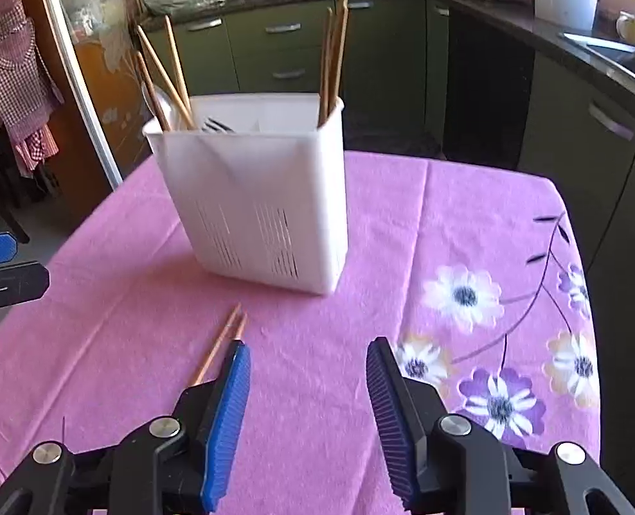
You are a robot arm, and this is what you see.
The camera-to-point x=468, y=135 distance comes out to 1.4 m.
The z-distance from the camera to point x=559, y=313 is 0.3 m.
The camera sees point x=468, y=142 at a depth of 1.4 m.
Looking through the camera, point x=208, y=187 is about 0.3 m away.
